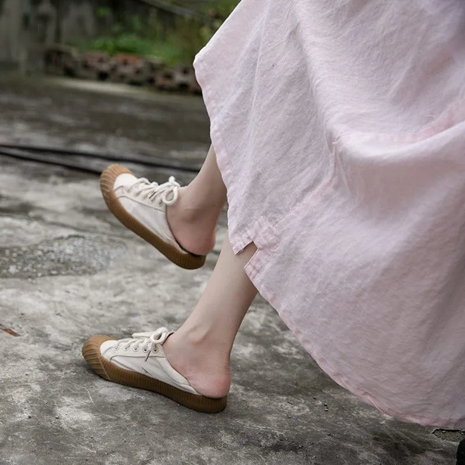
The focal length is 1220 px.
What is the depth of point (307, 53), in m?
1.75
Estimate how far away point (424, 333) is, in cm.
162.0
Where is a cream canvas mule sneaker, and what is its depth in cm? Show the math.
Position in the image: (146, 368)
Edges: (88, 340), (225, 406)
Apparent span = sqrt((225 - 88)^2 + (406 - 340)^2) = 152 px
Physical span: about 24.9 cm
Depth = focal length * physical span / apparent span = 1220 * 24.9 / 152 = 199.9 cm
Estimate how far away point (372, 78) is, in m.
1.71
